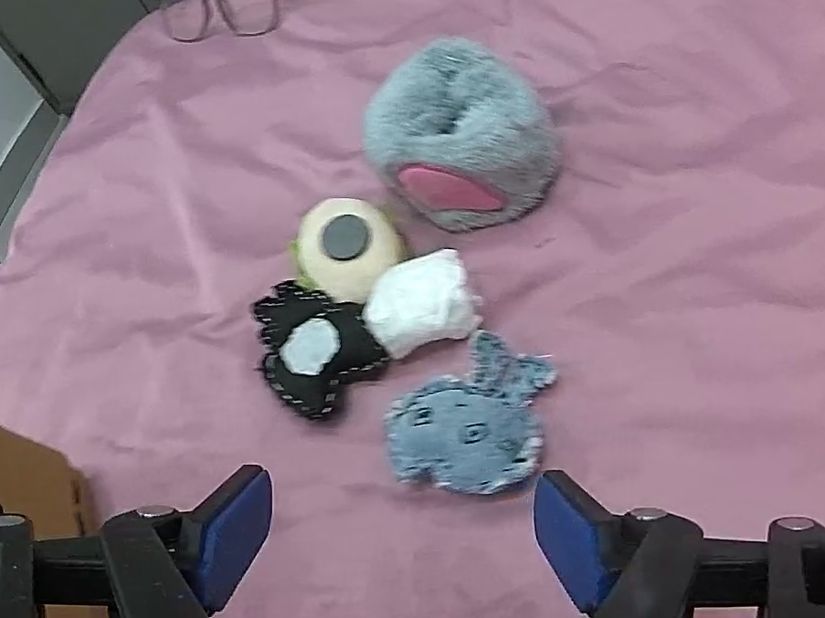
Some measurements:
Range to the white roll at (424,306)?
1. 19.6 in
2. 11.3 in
2.
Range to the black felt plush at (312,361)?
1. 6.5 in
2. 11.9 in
2.
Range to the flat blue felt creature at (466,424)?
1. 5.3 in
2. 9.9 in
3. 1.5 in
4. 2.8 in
2.
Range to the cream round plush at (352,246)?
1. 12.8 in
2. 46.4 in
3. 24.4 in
1.
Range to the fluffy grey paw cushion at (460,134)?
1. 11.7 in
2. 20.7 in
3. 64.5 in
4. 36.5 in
1.
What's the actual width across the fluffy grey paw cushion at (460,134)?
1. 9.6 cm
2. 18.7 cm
1.
